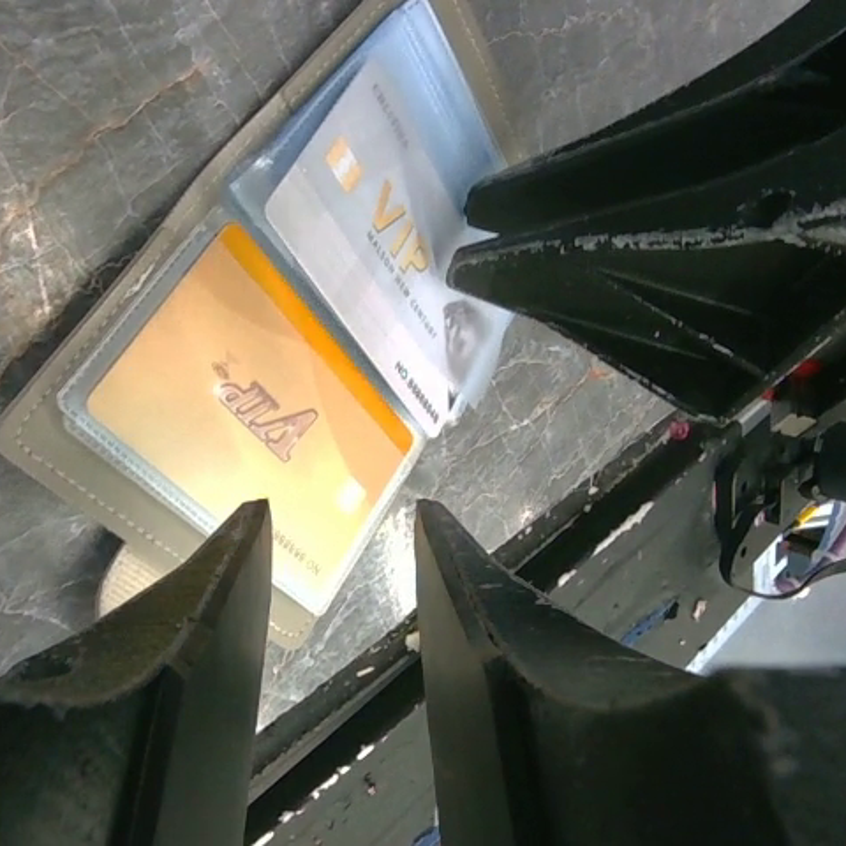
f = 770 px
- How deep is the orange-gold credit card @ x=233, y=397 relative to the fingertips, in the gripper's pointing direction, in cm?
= 4
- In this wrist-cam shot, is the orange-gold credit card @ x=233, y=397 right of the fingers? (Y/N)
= N
